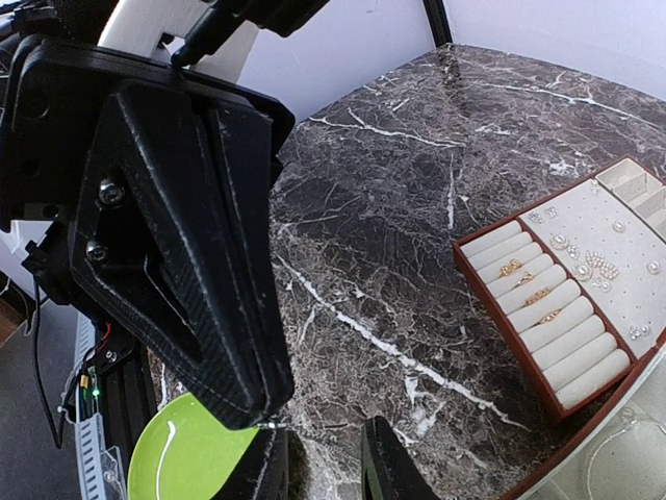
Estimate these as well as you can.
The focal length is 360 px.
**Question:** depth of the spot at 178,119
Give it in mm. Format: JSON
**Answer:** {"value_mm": 74}

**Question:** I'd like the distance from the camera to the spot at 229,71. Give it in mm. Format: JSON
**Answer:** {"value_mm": 113}

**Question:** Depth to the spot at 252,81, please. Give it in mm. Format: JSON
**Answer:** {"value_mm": 551}

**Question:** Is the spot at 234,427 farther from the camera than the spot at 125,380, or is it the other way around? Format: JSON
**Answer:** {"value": "spot at 125,380"}

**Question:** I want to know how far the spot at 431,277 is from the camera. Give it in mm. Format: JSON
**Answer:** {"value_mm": 282}

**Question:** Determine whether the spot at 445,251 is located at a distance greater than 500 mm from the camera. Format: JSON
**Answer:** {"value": false}

